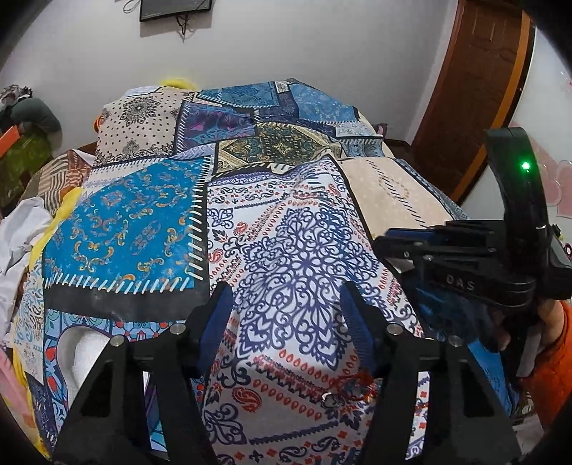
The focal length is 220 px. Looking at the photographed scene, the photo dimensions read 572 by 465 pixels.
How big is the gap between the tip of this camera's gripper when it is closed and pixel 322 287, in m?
0.030

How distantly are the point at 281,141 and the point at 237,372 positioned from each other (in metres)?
0.382

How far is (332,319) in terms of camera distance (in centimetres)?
13.4

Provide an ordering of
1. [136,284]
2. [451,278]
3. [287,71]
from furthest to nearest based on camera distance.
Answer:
[287,71] > [136,284] > [451,278]

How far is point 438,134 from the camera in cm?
148.4

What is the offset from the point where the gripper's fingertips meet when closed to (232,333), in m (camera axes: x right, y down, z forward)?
(-0.037, 0.035, 0.004)

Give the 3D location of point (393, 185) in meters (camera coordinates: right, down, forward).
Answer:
(0.164, -0.070, 0.305)

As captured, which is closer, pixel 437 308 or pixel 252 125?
pixel 437 308

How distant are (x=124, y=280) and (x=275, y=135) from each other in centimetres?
35.7

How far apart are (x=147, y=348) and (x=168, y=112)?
541 mm

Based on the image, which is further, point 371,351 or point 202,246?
point 202,246

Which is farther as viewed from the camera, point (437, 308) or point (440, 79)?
point (440, 79)

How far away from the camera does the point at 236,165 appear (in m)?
0.338

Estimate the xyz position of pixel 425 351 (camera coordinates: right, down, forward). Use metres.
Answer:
(0.052, 0.045, 0.060)

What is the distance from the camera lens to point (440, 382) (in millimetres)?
48

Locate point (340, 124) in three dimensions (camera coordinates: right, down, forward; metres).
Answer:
(0.154, -0.307, 0.569)

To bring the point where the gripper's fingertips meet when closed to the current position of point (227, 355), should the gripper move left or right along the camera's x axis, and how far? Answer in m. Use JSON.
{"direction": "left", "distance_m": 0.037}

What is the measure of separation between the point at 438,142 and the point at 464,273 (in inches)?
80.66

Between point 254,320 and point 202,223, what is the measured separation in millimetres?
126

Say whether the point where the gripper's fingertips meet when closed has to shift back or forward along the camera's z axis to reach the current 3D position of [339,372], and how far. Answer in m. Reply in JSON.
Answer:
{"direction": "back", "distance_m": 0.019}

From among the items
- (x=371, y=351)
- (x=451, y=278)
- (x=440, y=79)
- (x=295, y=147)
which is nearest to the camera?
(x=371, y=351)

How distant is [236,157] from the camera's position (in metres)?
0.349

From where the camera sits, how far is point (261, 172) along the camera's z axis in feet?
0.898

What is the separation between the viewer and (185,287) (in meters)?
0.176

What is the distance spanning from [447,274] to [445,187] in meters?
1.915

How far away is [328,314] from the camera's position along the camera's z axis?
0.444ft

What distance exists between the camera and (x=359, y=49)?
1.091 m
